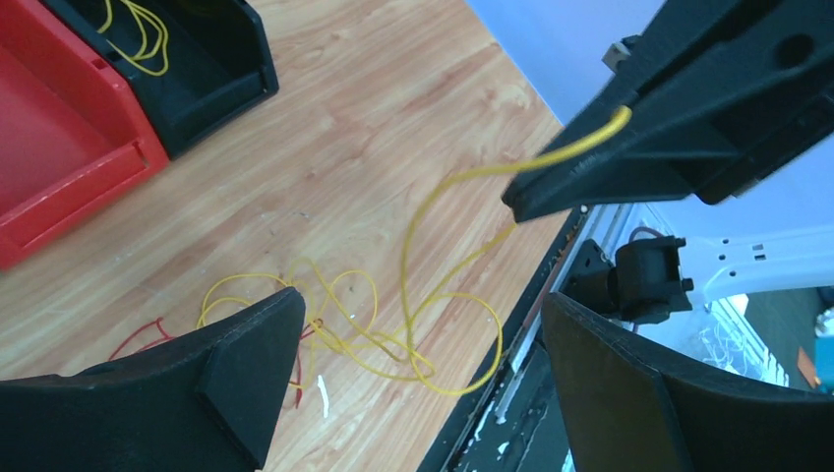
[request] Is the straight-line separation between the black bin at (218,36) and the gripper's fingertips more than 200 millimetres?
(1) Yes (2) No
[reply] 1
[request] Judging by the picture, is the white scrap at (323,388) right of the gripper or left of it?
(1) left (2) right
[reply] 1
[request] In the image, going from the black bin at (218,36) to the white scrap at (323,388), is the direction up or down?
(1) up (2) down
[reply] 2
